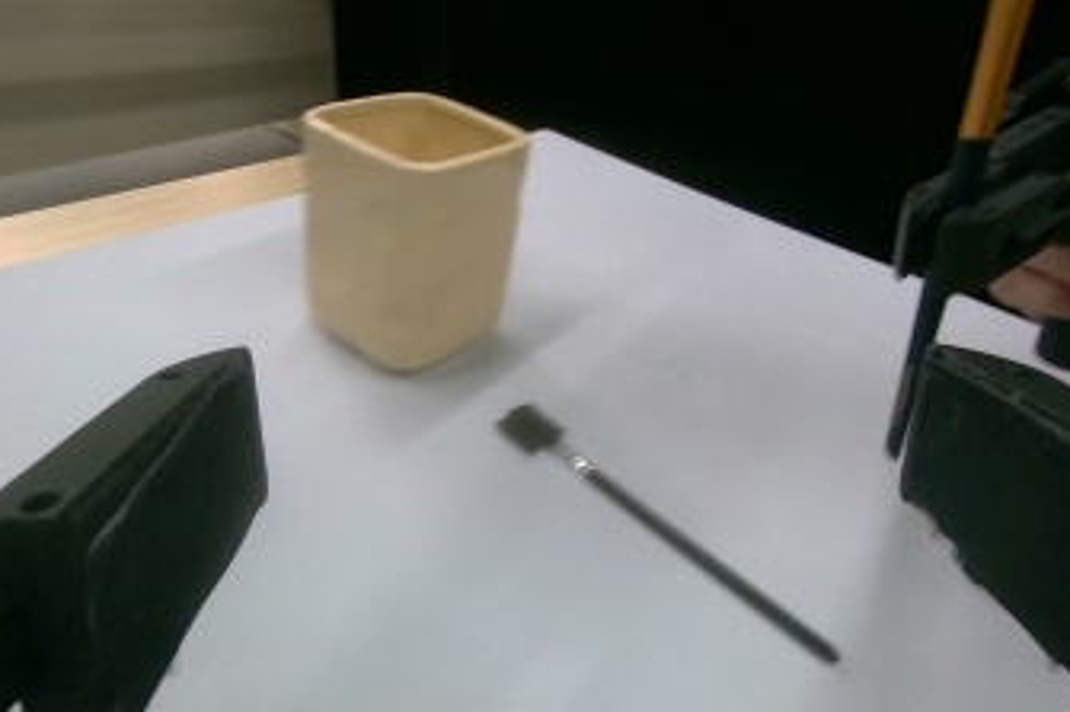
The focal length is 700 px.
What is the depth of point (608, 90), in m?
1.143
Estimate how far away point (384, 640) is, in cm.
22.5
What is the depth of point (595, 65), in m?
1.144
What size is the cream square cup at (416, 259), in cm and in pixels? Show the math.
Real span: about 13.9 cm
Endpoints: (416, 94), (416, 368)
Apparent span = 368 - 94 = 274 px
